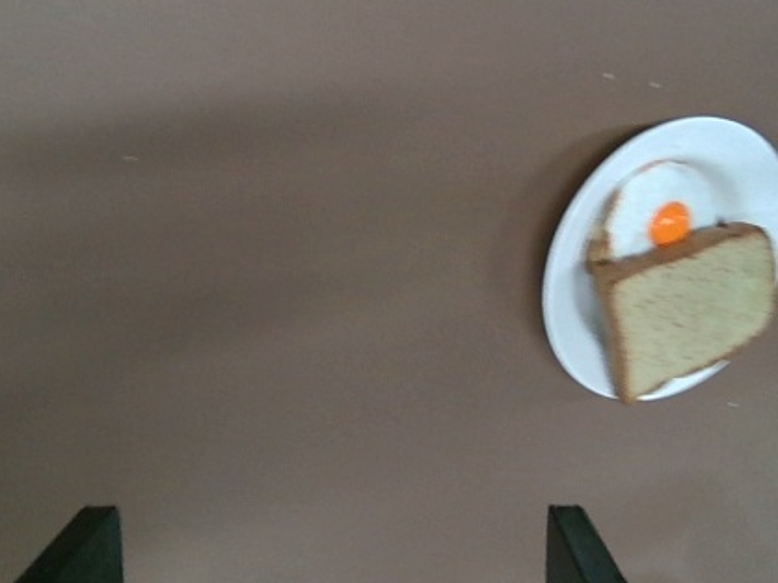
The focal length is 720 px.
- the egg at (663, 202) - width: 6.0 centimetres
- line length the egg at (663, 202) to the slice at (687, 300): 7.3 centimetres
